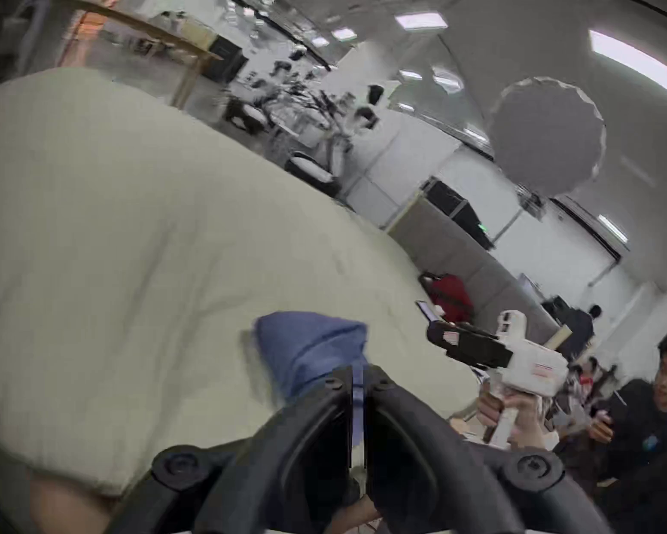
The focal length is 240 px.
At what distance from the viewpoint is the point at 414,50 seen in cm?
433.7

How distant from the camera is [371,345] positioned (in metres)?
0.474

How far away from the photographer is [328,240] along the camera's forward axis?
30.21 inches

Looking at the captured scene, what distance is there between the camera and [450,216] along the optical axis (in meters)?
4.114

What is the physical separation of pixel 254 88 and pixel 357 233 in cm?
347.4

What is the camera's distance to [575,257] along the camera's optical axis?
4163mm

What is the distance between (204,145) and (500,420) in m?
0.998

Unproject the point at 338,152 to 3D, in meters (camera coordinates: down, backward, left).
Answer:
(-1.323, -2.620, -0.033)

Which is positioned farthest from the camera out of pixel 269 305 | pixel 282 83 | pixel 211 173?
pixel 282 83

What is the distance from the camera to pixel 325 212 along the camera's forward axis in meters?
1.007

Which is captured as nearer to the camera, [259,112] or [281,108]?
[259,112]

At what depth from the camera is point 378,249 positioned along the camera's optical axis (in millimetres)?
1100

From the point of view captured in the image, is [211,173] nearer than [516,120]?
Yes

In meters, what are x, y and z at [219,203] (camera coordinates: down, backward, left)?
(-0.135, -0.486, 0.251)

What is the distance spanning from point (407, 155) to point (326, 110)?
1.386m

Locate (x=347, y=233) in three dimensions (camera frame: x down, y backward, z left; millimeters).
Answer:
(-135, -973, -54)

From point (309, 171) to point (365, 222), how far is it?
143.6cm

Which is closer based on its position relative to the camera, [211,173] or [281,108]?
[211,173]

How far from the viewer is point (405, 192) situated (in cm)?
300.0

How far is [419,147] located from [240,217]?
322.0 centimetres

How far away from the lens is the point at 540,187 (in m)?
1.104

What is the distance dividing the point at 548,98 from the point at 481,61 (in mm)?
5866

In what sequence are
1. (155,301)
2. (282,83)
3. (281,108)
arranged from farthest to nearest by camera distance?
(281,108), (282,83), (155,301)
